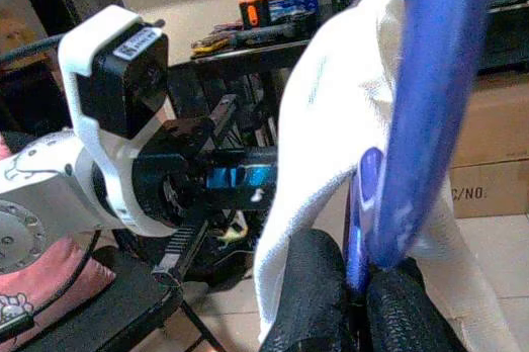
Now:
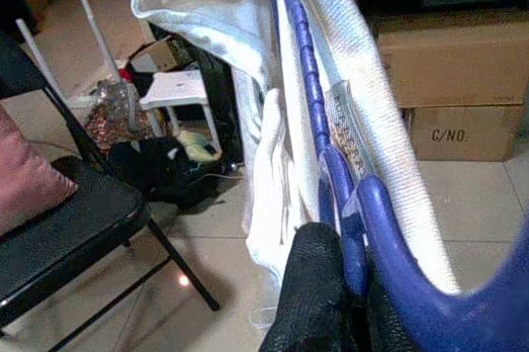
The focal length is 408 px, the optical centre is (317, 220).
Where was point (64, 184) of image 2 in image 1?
[103, 273]
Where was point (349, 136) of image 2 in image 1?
moved
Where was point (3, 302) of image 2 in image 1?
out of view
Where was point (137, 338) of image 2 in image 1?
out of view
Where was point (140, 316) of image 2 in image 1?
out of view
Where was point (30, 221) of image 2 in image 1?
[73, 311]
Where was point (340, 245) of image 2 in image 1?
on the gripper
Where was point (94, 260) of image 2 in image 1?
[131, 345]
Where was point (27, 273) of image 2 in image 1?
out of view
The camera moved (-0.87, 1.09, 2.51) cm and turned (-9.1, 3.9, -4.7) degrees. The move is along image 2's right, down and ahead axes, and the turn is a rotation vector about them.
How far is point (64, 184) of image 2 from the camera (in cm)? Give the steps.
In image 1: (103, 273)
Lens distortion: small
With the camera's turn undone = (103, 273) rotated by (9.1, -3.9, 4.7) degrees = (66, 189)
Parallax in y = 189 - 184 = 5 px, too small to triangulate
Depth by eye ≈ 86.2 cm
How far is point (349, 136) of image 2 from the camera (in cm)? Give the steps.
In image 1: it moved, so can't triangulate
Depth by eye ≈ 10.1 cm
